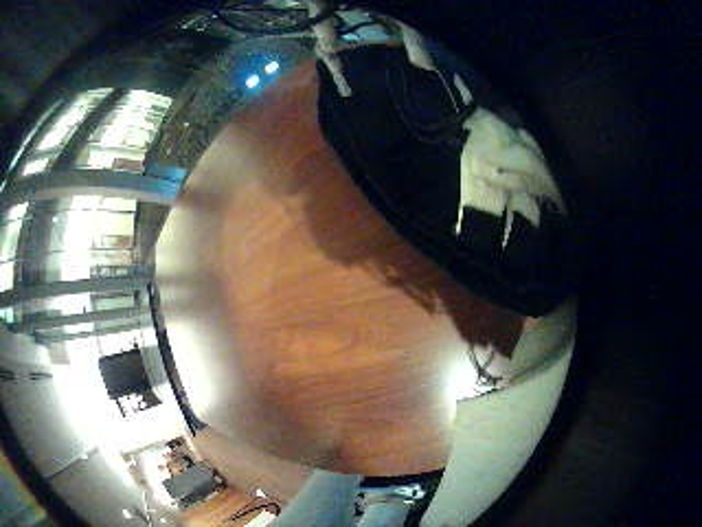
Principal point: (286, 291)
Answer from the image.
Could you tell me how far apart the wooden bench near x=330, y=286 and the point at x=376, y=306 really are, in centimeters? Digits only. 4.1
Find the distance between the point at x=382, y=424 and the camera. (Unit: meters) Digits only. 0.112
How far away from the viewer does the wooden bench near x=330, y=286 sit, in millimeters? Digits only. 138
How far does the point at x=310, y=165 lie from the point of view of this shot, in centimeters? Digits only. 13.7
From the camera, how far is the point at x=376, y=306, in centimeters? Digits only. 11.7
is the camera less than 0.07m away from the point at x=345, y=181 nope
